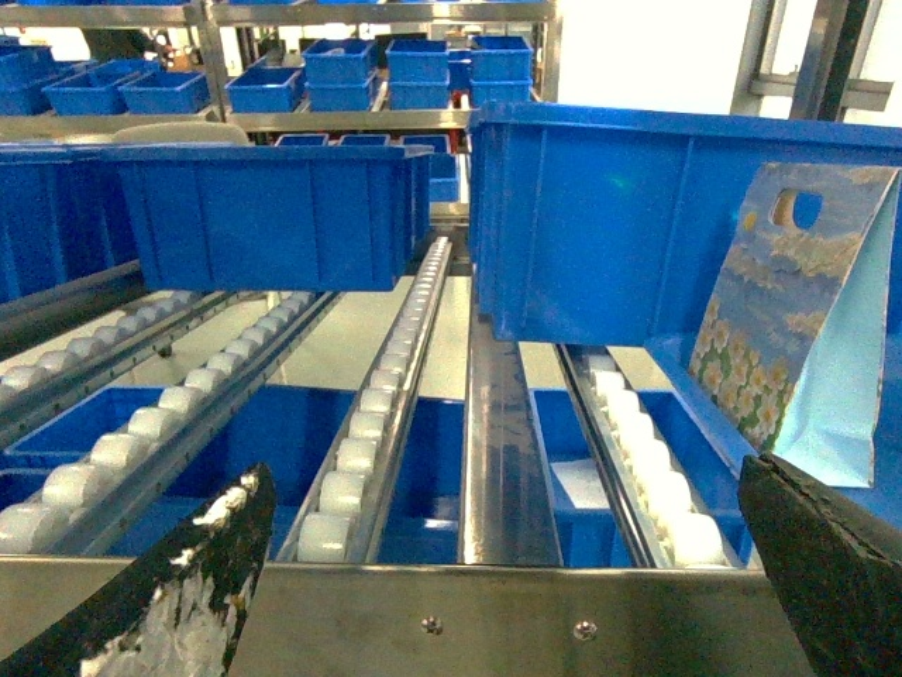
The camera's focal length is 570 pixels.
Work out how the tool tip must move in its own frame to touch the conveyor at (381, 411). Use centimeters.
The fingertips will meet the conveyor at (381, 411) after a gripper-frame move of 6.7cm to the left, 17.1cm down and 24.8cm forward.
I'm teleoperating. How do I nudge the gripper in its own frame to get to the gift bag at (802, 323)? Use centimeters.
You'd move 15.4cm to the right, 5.8cm down and 16.6cm forward.
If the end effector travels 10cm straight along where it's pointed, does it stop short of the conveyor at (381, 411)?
Yes
